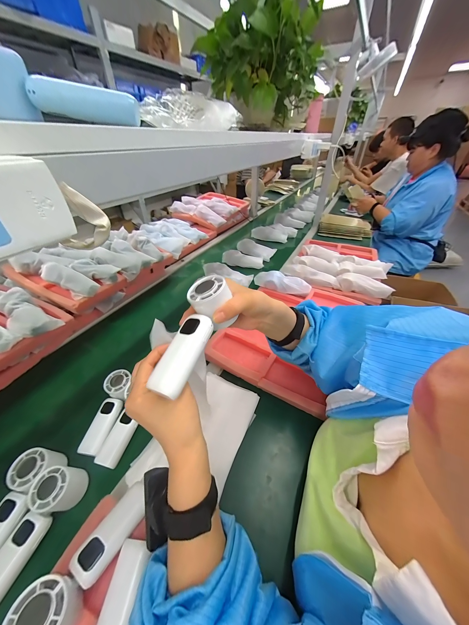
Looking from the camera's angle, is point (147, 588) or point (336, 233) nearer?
point (147, 588)

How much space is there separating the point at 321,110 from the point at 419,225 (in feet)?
2.947

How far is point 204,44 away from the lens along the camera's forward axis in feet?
1.965

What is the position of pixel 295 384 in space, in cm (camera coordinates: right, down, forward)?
(13.5, 16.0, 47.5)

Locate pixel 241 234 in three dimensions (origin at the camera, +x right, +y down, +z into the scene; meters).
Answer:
(0.046, -0.526, 1.426)

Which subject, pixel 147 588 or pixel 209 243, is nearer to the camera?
pixel 147 588

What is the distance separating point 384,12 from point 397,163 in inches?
35.84

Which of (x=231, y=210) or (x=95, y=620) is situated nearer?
(x=95, y=620)

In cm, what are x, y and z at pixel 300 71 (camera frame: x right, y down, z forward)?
(20.7, -75.7, 66.7)

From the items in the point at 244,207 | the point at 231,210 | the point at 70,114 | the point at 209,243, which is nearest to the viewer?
the point at 70,114

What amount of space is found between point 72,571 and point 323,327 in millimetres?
458

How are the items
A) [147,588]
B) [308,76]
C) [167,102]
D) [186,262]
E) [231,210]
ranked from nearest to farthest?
[147,588]
[167,102]
[308,76]
[186,262]
[231,210]

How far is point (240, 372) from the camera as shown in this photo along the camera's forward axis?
1.617ft

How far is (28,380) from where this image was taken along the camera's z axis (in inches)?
21.11

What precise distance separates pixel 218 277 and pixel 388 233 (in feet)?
4.487

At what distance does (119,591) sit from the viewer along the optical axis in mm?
266

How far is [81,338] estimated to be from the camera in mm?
644

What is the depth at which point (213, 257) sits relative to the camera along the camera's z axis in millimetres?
1288

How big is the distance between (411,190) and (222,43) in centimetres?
116.2

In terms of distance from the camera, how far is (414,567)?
10.9 cm

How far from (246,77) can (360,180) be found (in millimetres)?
1895

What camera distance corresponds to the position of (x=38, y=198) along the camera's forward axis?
0.469 ft

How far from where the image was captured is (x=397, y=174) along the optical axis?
174.1 centimetres
